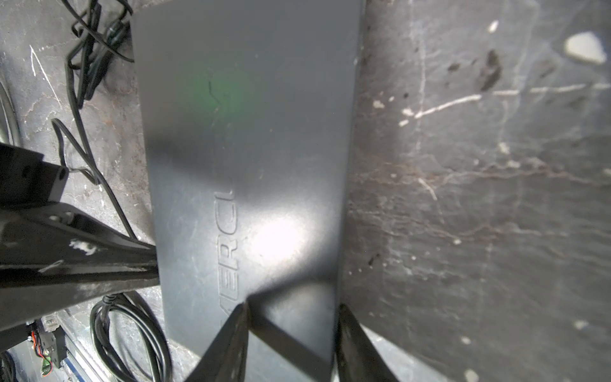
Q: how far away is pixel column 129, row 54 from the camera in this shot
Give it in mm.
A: 139 mm
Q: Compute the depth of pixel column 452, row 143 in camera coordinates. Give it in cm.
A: 7.2 cm
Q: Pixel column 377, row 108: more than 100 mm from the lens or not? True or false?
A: false
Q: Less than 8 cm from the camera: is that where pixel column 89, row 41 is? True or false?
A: false
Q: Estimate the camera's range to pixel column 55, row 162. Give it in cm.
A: 22.3 cm
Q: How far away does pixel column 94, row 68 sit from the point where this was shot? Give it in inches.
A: 5.8 in
